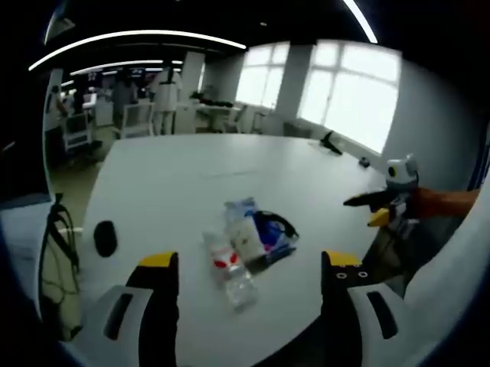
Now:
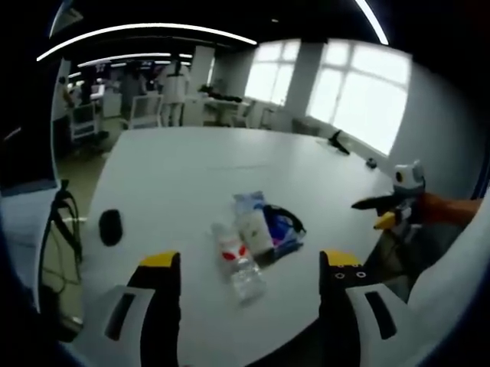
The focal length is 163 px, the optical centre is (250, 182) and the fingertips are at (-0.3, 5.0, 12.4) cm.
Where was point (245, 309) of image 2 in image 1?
[239, 315]
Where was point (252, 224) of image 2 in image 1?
[242, 232]
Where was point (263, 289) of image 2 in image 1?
[256, 295]
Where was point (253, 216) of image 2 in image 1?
[243, 224]
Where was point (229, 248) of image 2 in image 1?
[221, 256]
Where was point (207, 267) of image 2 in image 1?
[200, 275]
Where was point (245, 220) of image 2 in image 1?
[236, 228]
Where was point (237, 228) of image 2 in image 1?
[228, 236]
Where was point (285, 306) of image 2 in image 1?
[279, 311]
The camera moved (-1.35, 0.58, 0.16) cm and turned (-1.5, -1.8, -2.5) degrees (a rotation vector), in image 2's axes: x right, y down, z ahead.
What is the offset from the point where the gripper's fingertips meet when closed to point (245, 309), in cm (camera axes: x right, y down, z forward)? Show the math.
Match in image 1: (239, 315)
Lens distortion: too large to triangulate
Depth ≈ 22.5 cm
Right of the camera ≈ -0.9 cm
Down from the camera ≈ 22.5 cm
Offset = (right, down, depth) - fingertips = (-0.9, 22.5, 22.5) - (-0.3, 5.0, 12.4) = (-0.6, 17.5, 10.1) cm
Between the fingers? no
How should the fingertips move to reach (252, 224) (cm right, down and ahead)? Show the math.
Match in image 1: (242, 232)
Lens distortion: small
Without the rotation = (242, 232) rotated by (1.5, 1.8, 2.5) degrees = (245, 227)
Shift in x = 245 - 252 = -7 px, too small to triangulate
Depth ≈ 31.1 cm
Right of the camera = (x - centre x) × depth / focal length = (252 - 250) × 31.1 / 163 = 0.4 cm
Down from the camera = (y - centre y) × depth / focal length = (224 - 182) × 31.1 / 163 = 8.0 cm
Offset = (right, down, depth) - fingertips = (0.4, 8.0, 31.1) - (-0.3, 5.0, 12.4) = (0.7, 3.0, 18.7) cm
Between the fingers? no
